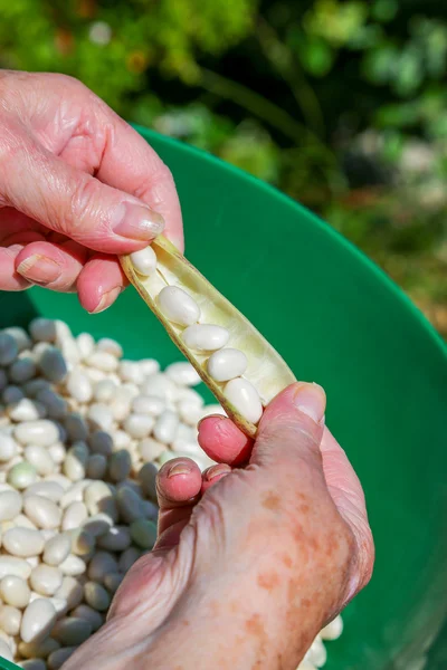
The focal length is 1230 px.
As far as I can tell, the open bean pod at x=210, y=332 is 435 mm from the camera.
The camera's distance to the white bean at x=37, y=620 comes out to 461 mm.
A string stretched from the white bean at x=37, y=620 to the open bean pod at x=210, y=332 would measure 129 mm.
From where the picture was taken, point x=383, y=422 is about 510 mm away.
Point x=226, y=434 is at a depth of 420 mm.
